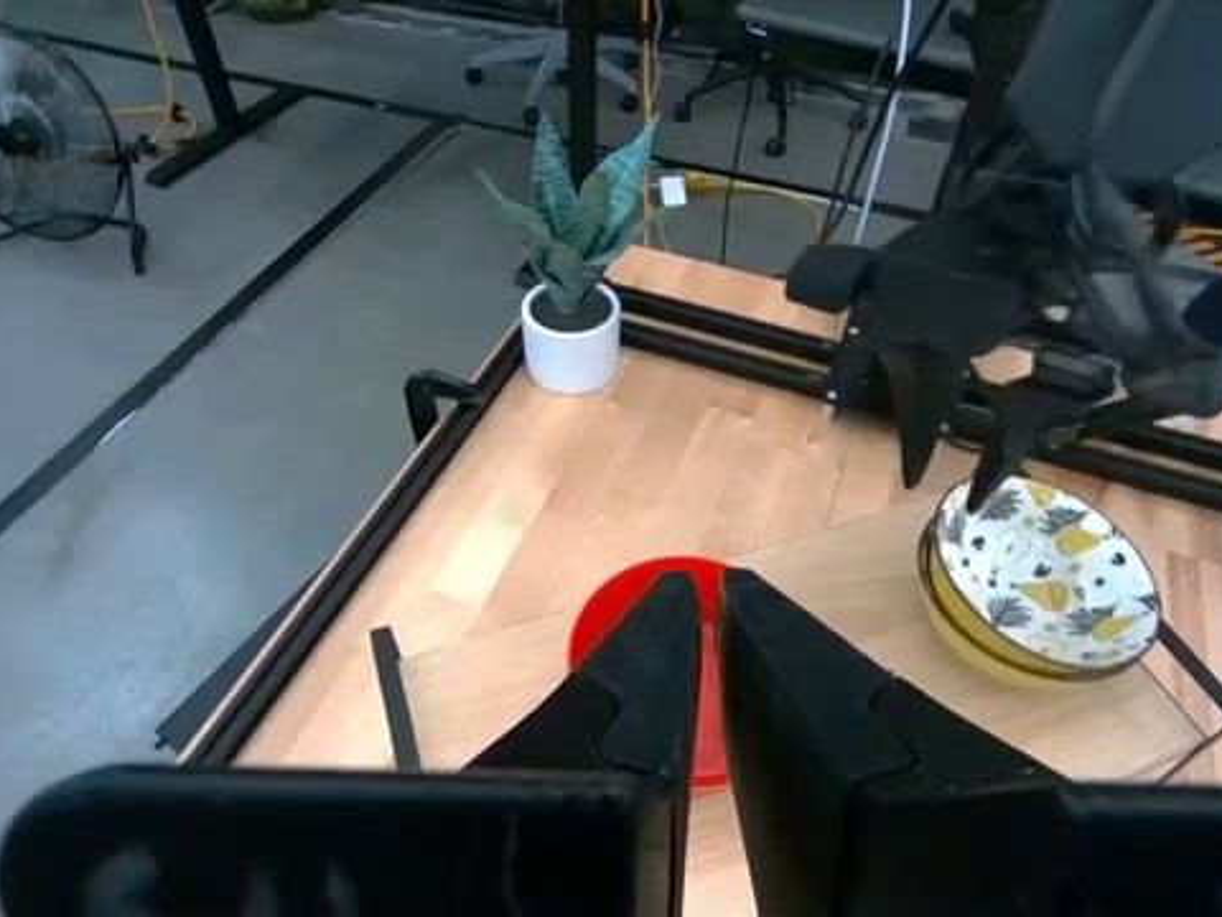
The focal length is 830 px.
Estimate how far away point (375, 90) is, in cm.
335.6
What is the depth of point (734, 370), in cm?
85.8
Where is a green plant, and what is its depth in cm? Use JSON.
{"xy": [579, 227], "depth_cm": 75.0}
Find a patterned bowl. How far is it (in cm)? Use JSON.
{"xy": [1042, 589], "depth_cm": 47.2}
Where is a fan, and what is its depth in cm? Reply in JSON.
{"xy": [34, 154], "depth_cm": 239.7}
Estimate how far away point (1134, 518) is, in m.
0.738
